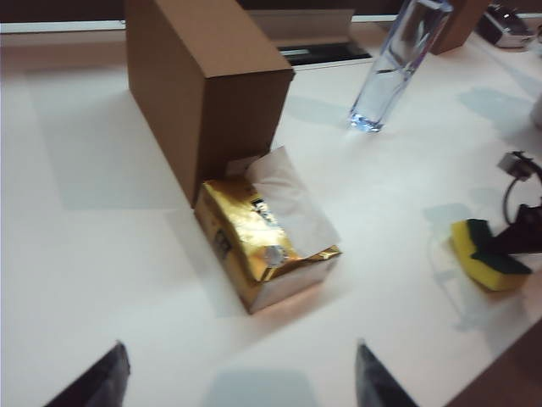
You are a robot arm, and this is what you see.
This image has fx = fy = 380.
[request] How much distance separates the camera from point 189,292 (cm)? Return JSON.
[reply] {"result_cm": 38}
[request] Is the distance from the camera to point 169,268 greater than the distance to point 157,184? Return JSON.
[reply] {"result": false}
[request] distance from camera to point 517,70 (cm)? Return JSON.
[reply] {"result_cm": 102}
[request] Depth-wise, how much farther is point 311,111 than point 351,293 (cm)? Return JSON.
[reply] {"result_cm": 22}
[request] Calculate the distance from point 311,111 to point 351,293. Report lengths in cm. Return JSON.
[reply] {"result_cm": 33}
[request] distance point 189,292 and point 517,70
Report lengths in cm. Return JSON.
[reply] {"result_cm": 106}
